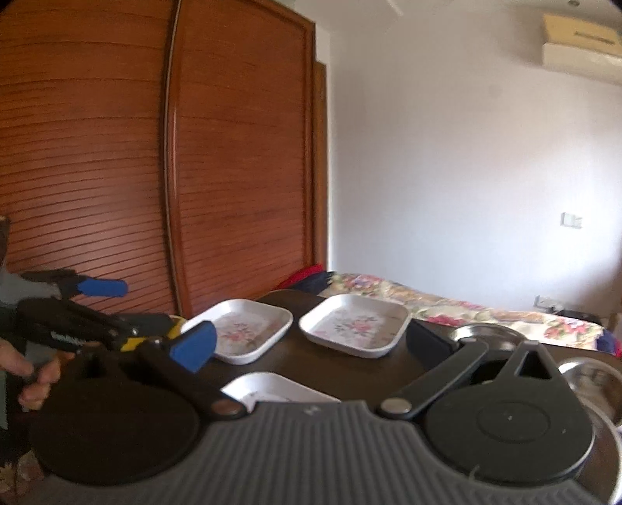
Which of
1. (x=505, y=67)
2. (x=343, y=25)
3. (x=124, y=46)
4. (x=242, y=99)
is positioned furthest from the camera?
(x=343, y=25)

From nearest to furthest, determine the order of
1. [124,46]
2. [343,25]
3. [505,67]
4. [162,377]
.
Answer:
[162,377], [124,46], [505,67], [343,25]

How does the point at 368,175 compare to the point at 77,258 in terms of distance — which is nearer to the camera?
the point at 77,258

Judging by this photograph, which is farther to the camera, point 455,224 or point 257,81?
point 455,224

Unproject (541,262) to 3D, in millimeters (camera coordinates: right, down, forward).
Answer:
(1458, 49, 1433)

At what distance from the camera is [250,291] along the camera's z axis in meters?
1.095

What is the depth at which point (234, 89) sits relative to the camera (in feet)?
2.798

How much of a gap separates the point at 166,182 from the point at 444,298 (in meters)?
1.236

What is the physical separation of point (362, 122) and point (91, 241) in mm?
1942

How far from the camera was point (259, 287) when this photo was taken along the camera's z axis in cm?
113.5

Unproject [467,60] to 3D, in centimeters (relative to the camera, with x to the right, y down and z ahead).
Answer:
(101.3, -130.6, 139.6)

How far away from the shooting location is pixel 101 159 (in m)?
0.581

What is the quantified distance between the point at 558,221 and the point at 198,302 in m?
1.998

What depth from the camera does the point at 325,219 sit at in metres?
2.249

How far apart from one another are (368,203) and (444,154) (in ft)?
2.254

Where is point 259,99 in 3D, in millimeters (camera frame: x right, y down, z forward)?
(-215, -587, 954)

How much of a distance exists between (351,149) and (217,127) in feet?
4.766

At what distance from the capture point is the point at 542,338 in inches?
32.47

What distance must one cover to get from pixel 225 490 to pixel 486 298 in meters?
2.083

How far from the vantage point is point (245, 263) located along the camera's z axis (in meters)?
1.053

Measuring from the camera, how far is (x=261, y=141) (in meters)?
1.012

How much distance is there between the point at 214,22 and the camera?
69.3cm
